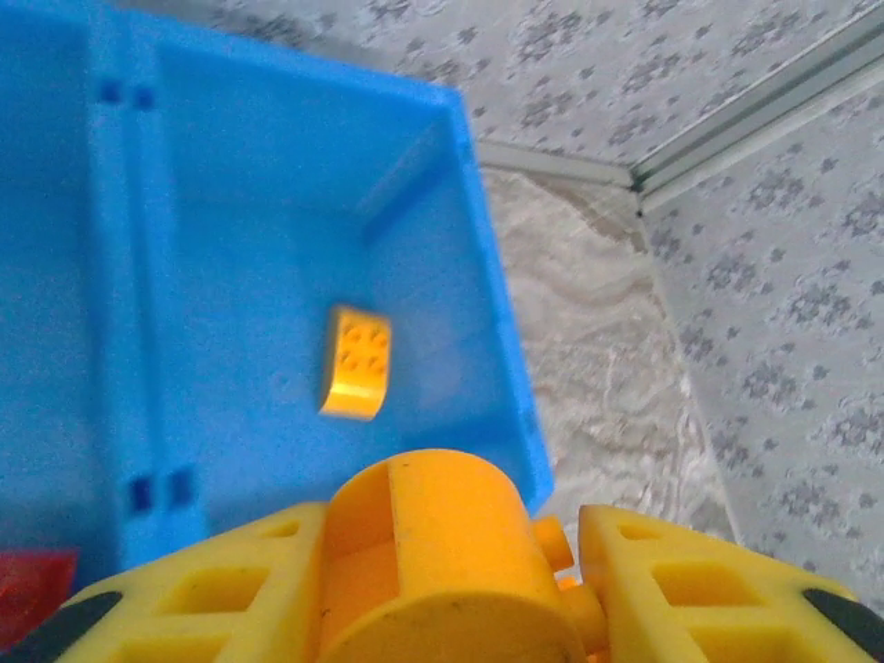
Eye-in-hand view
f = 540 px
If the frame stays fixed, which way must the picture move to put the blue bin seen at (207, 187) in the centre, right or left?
Right.
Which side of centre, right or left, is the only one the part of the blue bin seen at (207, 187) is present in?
Left.
